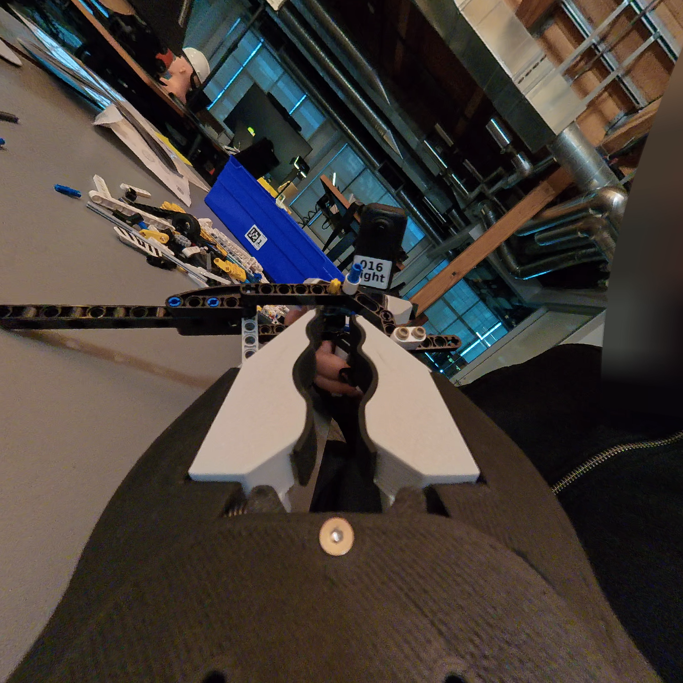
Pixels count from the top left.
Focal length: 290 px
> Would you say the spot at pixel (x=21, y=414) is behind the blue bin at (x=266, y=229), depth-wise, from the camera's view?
No
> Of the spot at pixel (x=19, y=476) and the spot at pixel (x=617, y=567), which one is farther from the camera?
The spot at pixel (x=617, y=567)
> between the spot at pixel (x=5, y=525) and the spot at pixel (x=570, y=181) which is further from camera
The spot at pixel (x=570, y=181)
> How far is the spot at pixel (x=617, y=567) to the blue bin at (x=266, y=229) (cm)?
59.3 cm
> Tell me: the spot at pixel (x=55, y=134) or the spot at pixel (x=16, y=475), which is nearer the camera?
The spot at pixel (x=16, y=475)
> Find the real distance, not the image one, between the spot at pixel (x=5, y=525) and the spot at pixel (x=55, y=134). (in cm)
36.7 cm
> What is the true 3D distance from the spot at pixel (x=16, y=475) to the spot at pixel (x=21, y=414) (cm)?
2.4 cm
